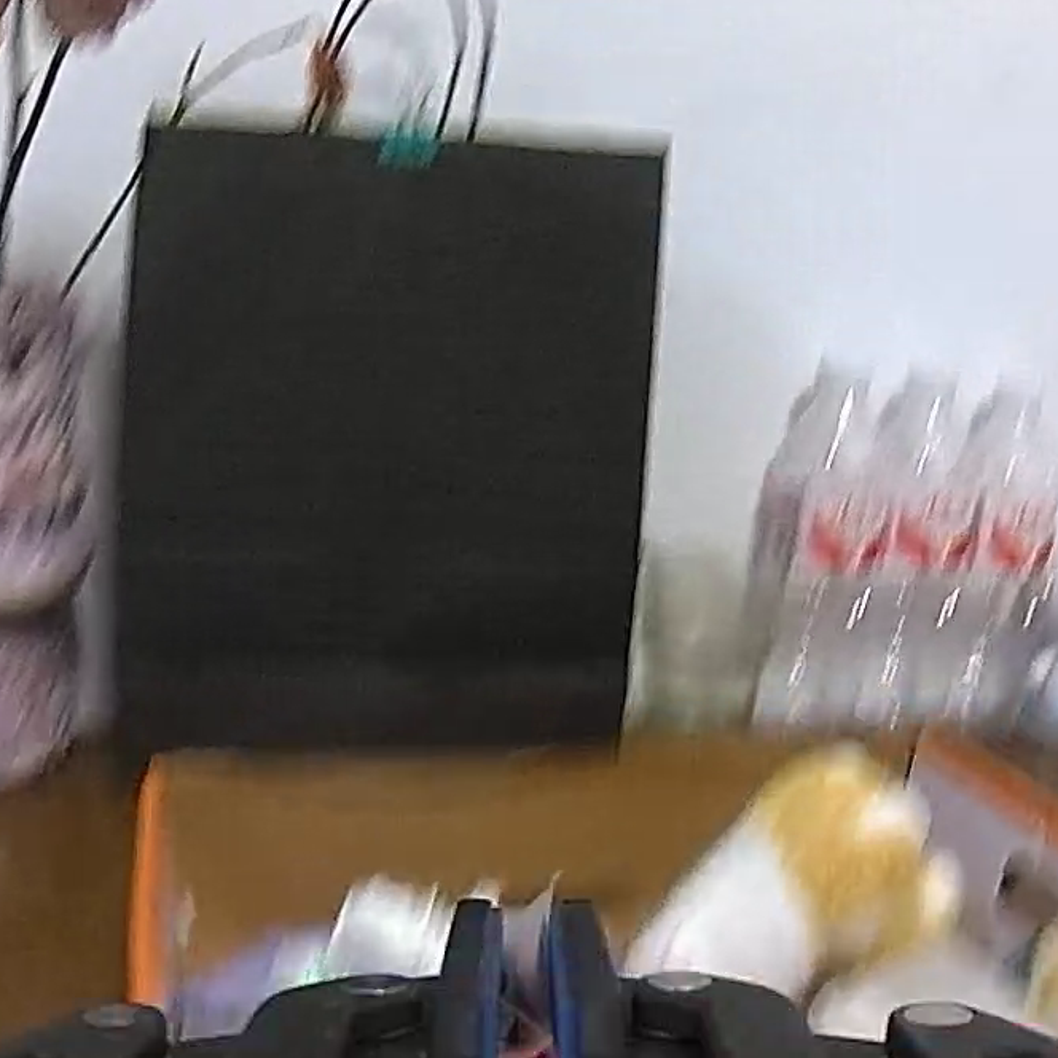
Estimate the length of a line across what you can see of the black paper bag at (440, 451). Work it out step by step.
Actual size: about 25.1 cm
Endpoints: (120, 432), (644, 464)
Apparent size = sqrt((644 - 120)^2 + (464 - 432)^2) = 525 px
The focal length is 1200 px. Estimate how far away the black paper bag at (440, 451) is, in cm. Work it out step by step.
Distance = focal length * actual size / apparent size = 1200 * 25.1 / 525 = 57.4 cm
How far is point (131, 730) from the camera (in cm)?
55.9
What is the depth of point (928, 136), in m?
0.675
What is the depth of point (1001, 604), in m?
0.724
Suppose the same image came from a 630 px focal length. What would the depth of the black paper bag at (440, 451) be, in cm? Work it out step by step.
Distance = focal length * actual size / apparent size = 630 * 25.1 / 525 = 30.1 cm
